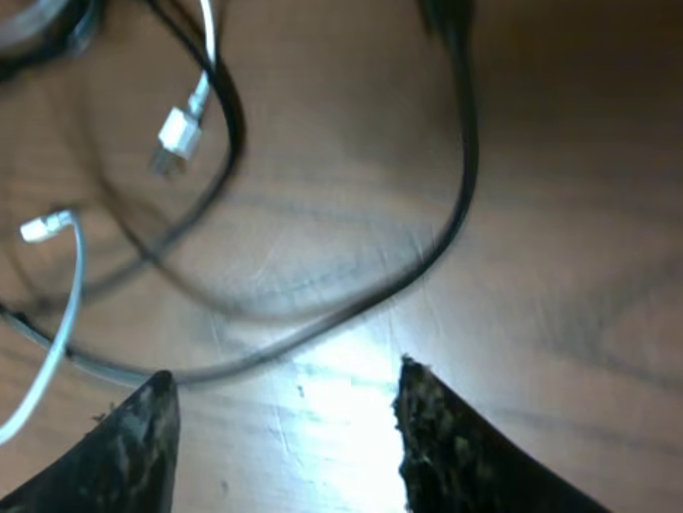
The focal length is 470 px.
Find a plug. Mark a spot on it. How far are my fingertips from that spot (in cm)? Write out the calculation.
Where the fingertips would meet: pixel (275, 422), depth ≈ 9.5 cm
Plug: pixel (179, 136), depth ≈ 19.4 cm
Forward = object depth - fingertip depth = 19.4 - 9.5 = 9.9 cm
Right of the fingertips ≈ -4.0 cm
Down from the fingertips ≈ -8.1 cm
Straight-line distance = √(forward² + right² + down²) = √(9.9² + (-4.0)² + (-8.1)²) = 13.4 cm
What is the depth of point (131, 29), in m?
0.193
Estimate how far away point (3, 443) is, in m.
0.263
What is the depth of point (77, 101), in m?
0.207
